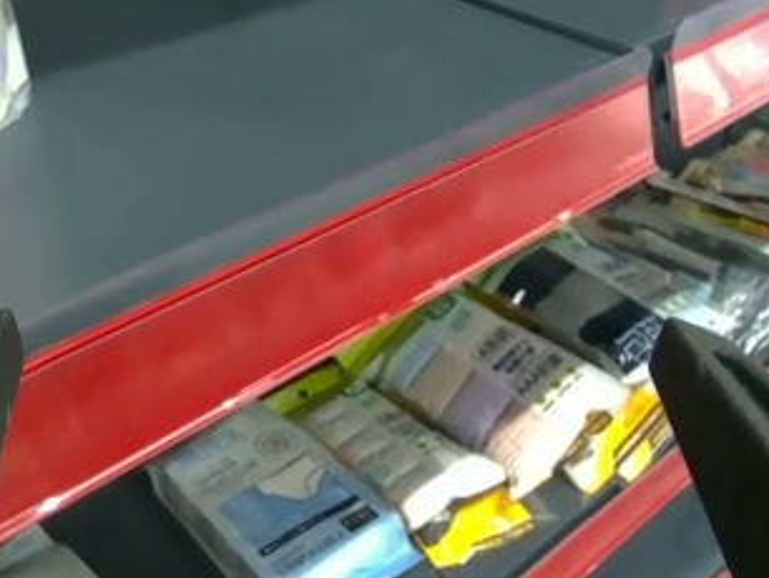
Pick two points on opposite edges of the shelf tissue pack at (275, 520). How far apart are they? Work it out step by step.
Actual span ≈ 12.6 cm
Edges: (222, 567), (340, 465)
Apparent span = √((340 - 222)² + (567 - 465)²) = 156 px
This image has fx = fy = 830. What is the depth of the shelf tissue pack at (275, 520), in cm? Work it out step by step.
Distance from the camera = focal length · actual span / apparent span = 830 · 12.6 / 156 = 67.0 cm
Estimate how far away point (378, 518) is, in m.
0.635
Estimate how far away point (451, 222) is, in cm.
29.2
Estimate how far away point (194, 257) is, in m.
0.240
